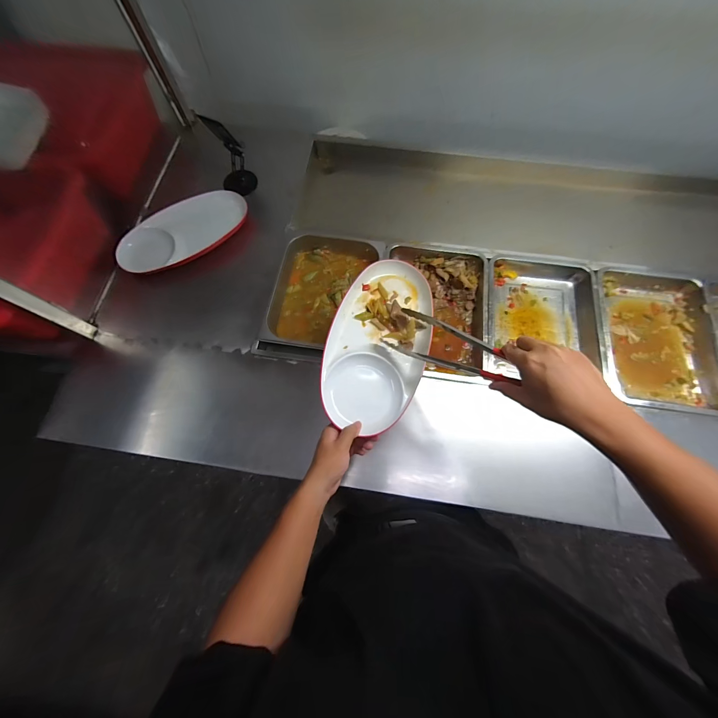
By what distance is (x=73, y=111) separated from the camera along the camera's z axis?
26.15 inches

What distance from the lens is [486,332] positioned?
702mm

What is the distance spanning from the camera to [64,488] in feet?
4.157

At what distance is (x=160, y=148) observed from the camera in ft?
3.027

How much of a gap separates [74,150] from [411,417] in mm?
970

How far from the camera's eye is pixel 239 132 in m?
0.992

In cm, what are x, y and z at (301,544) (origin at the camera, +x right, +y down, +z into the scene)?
(-7.8, 24.9, 40.5)

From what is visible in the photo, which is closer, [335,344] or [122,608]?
[335,344]

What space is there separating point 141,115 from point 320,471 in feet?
3.552

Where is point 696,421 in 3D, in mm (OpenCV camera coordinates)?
(719, 132, 645)

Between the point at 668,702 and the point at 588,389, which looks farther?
the point at 588,389

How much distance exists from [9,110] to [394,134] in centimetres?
144.7

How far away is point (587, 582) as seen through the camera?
3.787 feet

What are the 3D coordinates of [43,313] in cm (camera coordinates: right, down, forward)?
(-63.0, -9.1, 60.4)

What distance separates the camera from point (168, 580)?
117.7 centimetres

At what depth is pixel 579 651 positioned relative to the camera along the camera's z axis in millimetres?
226

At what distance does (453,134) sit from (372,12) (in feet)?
2.109

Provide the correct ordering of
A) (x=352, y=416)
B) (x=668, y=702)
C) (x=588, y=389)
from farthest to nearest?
(x=352, y=416)
(x=588, y=389)
(x=668, y=702)

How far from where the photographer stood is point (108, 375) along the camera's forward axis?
0.844 m

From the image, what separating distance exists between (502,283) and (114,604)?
1697 millimetres

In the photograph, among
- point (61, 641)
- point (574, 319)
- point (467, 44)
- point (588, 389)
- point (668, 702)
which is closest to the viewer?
point (668, 702)

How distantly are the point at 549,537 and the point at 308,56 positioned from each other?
216.5 centimetres
